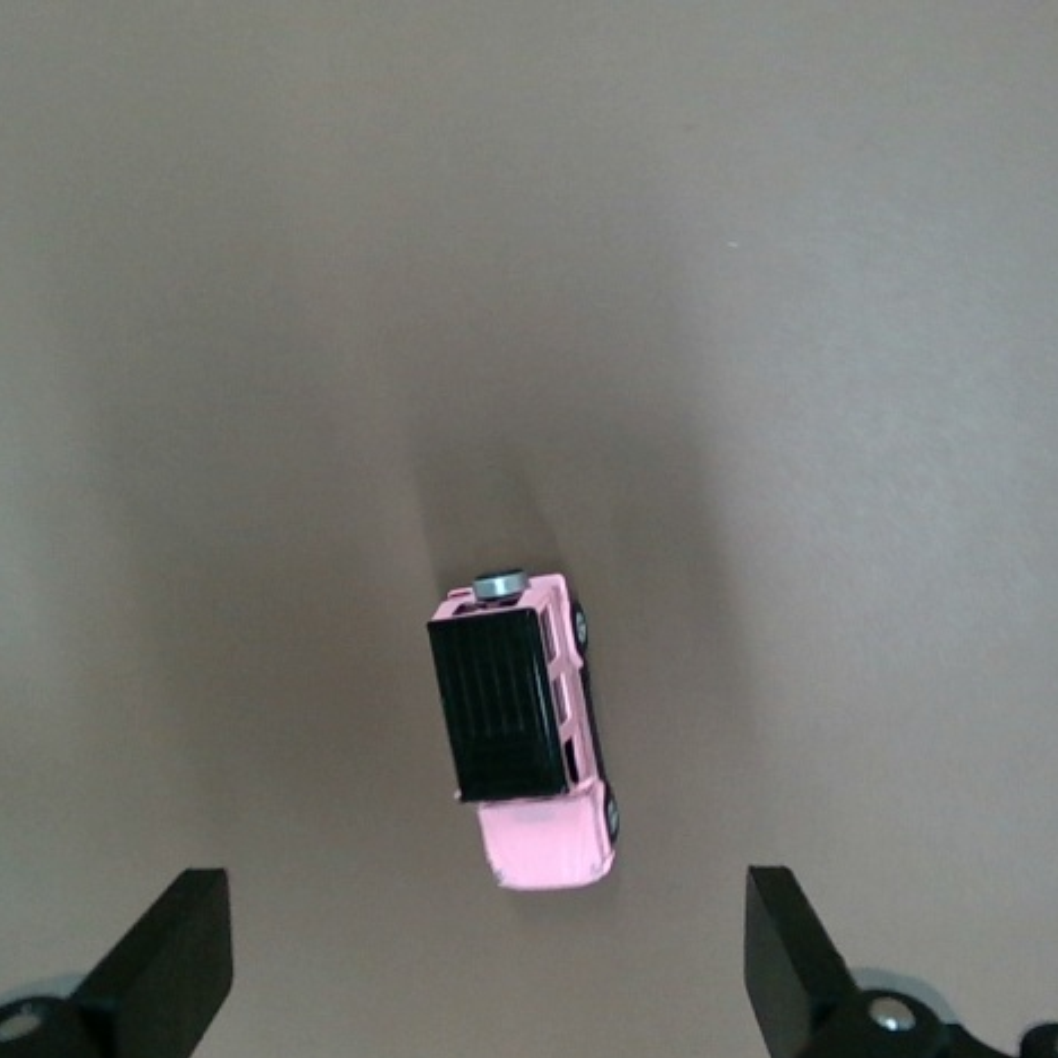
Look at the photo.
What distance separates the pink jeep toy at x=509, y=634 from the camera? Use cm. Seen from the camera, the pink jeep toy at x=509, y=634 lies at a depth of 31.3 centimetres.
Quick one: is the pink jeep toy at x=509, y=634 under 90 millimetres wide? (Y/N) Y
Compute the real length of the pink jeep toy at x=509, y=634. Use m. The estimate for the length of the pink jeep toy at x=509, y=634 is 0.125 metres.
